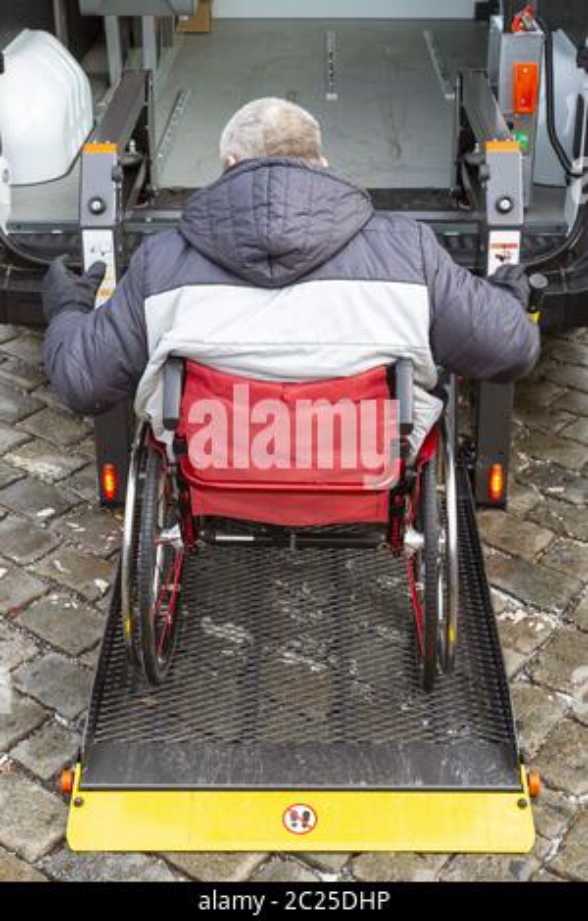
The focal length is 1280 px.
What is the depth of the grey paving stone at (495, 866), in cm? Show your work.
Endpoints: (442, 870), (537, 868)
Actual size ≈ 22.4 cm
Apparent size = √((537 − 442)² + (870 − 868)²) = 95 px
Distance from the camera = focal length × actual size / apparent size = 1280 × 22.4 / 95 = 301.8 cm
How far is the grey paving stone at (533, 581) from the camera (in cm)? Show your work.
Endpoints: (486, 559), (578, 593)
Actual size ≈ 30.7 cm
Apparent size = √((578 − 486)² + (593 − 559)²) = 98 px
Distance from the camera = focal length × actual size / apparent size = 1280 × 30.7 / 98 = 401.0 cm
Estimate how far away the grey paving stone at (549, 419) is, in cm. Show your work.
Endpoints: (513, 418), (578, 418)
Actual size ≈ 24.5 cm
Apparent size = 578 − 513 = 65 px
Distance from the camera = focal length × actual size / apparent size = 1280 × 24.5 / 65 = 482.5 cm
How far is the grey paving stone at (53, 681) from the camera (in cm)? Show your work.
Endpoints: (16, 670), (86, 707)
Actual size ≈ 22.2 cm
Apparent size = √((86 − 16)² + (707 − 670)²) = 79 px
Distance from the camera = focal length × actual size / apparent size = 1280 × 22.2 / 79 = 359.7 cm
